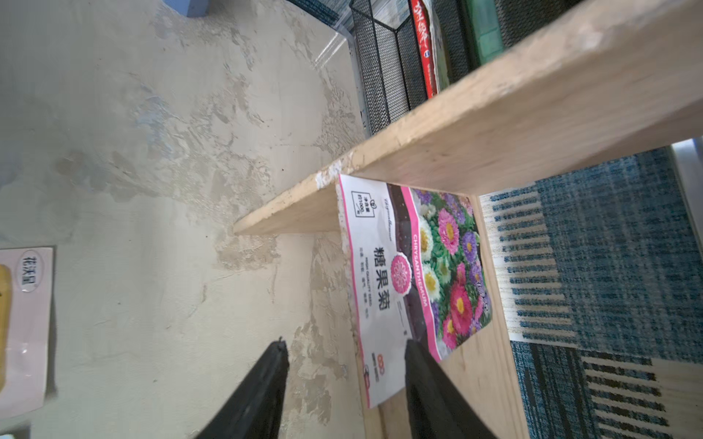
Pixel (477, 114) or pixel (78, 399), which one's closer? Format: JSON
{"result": "pixel (477, 114)"}
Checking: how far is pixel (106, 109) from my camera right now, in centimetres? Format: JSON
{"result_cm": 24.6}
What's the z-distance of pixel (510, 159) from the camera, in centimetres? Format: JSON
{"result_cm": 15.6}
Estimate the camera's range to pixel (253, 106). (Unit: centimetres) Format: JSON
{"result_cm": 35.7}
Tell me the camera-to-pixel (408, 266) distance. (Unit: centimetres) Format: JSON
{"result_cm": 16.5}
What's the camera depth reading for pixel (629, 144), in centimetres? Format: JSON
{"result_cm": 16.6}
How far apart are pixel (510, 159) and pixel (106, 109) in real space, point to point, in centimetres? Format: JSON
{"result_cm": 36.1}
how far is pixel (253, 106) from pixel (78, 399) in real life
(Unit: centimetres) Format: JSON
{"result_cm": 33.7}
